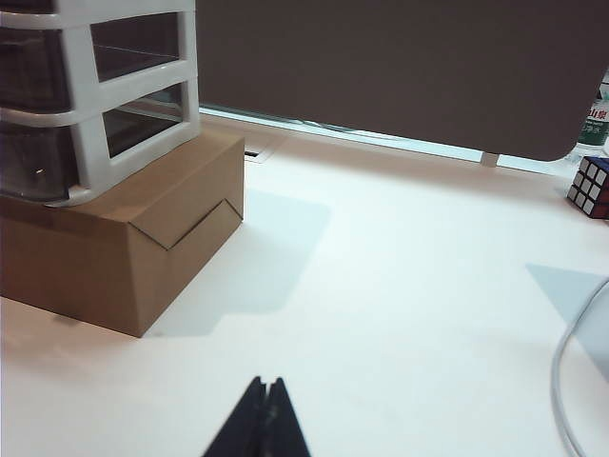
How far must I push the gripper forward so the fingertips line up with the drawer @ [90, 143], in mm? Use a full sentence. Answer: In the pointing direction, the distance still to close between the jaws and the drawer @ [90, 143] is 178 mm.
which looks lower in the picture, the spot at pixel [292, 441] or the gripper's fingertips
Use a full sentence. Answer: In the picture, the spot at pixel [292, 441] appears lower than the gripper's fingertips.
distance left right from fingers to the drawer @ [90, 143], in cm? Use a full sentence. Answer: Relative to the jaws, the side-to-side position of the drawer @ [90, 143] is 12.3 cm left.
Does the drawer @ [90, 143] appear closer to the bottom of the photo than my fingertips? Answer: No.
